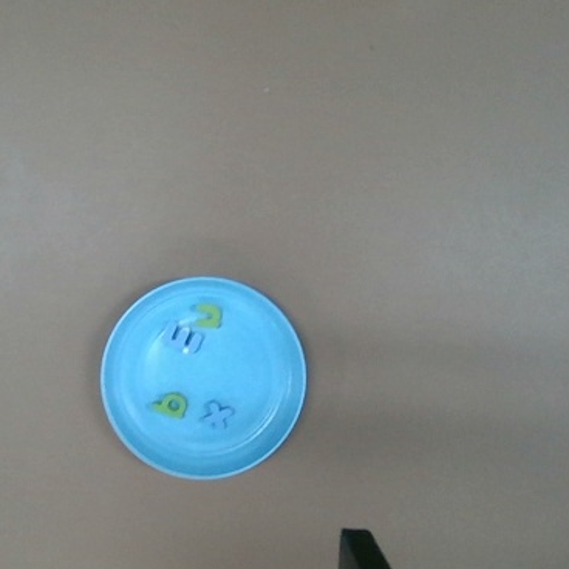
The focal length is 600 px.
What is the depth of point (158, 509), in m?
0.626
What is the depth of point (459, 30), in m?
0.584
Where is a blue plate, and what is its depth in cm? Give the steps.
Location: (203, 361)
Edge pixels: (101, 378), (305, 378)
Apparent span = 305 − 101 = 204 px
True span ≈ 20.0 cm
Depth = focal length × true span ÷ apparent span = 600 × 20.0 ÷ 204 = 58.8 cm
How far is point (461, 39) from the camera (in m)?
0.585
